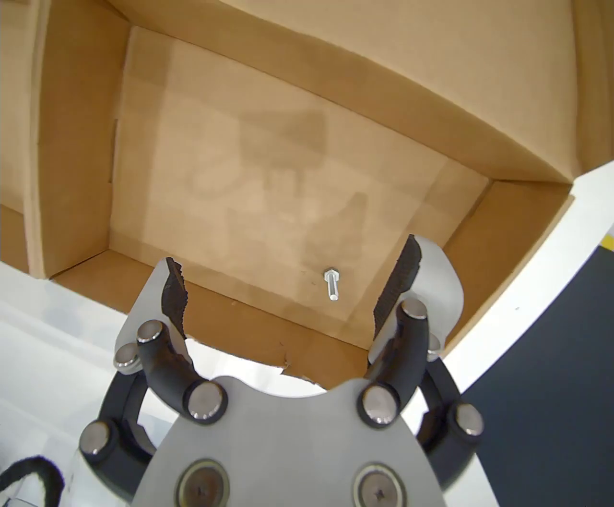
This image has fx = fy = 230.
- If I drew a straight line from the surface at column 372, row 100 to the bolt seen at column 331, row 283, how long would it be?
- Somewhere around 14.3 cm.
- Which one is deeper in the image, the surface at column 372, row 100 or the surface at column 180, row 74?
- The surface at column 180, row 74 is the farther one.
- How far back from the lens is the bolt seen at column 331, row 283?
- It's about 20.7 cm away.
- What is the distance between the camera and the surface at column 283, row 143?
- I'd say 18.1 cm.
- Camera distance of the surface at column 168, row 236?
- Somewhere near 22.4 cm.
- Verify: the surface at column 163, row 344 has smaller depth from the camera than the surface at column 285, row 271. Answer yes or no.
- yes
